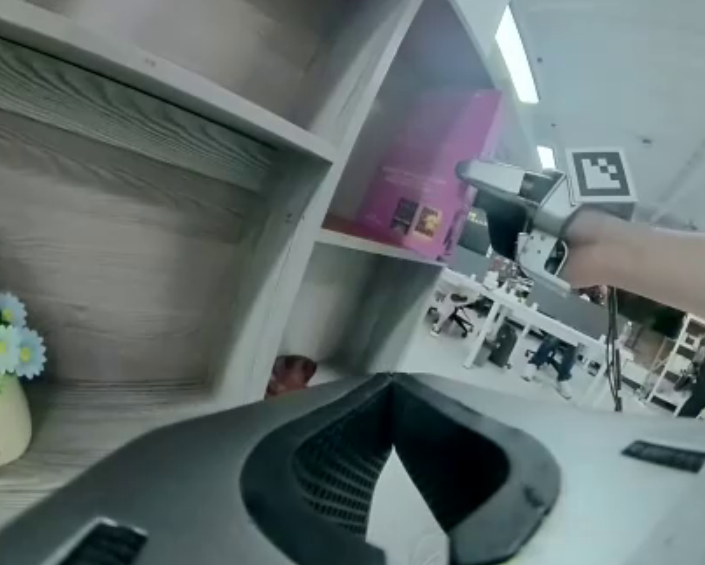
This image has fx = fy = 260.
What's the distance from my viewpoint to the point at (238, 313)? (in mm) 298 mm
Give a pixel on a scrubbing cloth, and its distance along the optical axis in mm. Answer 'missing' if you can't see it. missing
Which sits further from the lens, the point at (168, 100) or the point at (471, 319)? The point at (471, 319)
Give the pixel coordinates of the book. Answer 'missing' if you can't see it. (424, 182)
